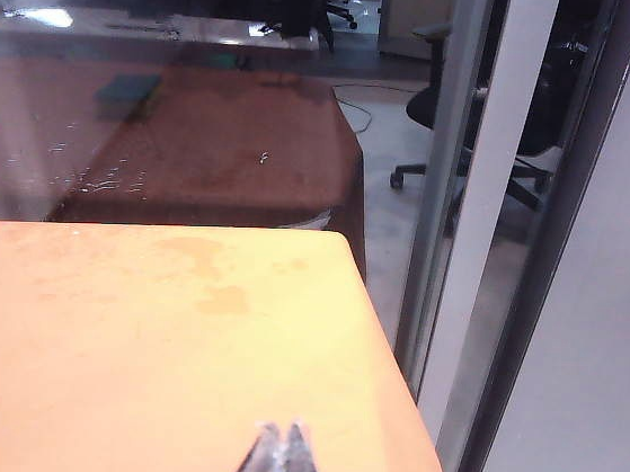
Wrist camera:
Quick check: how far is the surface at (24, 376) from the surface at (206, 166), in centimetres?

approx. 34.6 cm

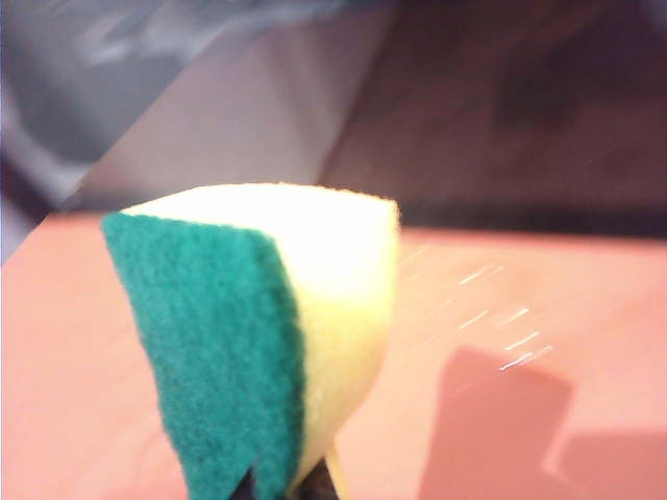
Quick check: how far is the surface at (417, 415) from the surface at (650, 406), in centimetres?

approx. 14.4 cm

